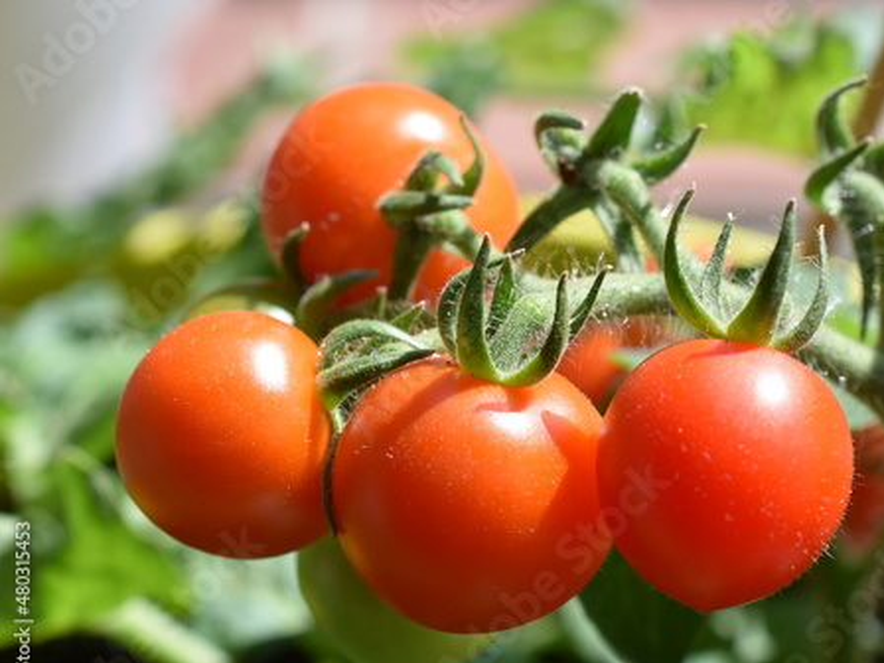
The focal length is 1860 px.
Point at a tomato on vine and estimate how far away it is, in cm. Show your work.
Location: (470, 496)
Endpoints: (344, 431), (600, 563)
Size in the image = √((600 − 344)² + (563 − 431)²) = 288 px
Real size ≈ 3.0 cm
Depth = focal length × real size ÷ size in the image = 1860 × 3.0 ÷ 288 = 19.4 cm
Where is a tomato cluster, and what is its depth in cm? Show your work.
Location: (466, 439)
Endpoints: (152, 350), (833, 527)
Size in the image = √((833 − 152)² + (527 − 350)²) = 704 px
Real size ≈ 7.3 cm
Depth = focal length × real size ÷ size in the image = 1860 × 7.3 ÷ 704 = 19.3 cm
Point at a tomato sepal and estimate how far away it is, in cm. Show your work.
Location: (760, 298)
Endpoints: (665, 263), (823, 314)
Size in the image = √((823 − 665)² + (314 − 263)²) = 166 px
Real size ≈ 1.7 cm
Depth = focal length × real size ÷ size in the image = 1860 × 1.7 ÷ 166 = 19.0 cm
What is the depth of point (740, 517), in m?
0.18
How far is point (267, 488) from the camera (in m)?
0.20
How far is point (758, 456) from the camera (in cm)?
18.4
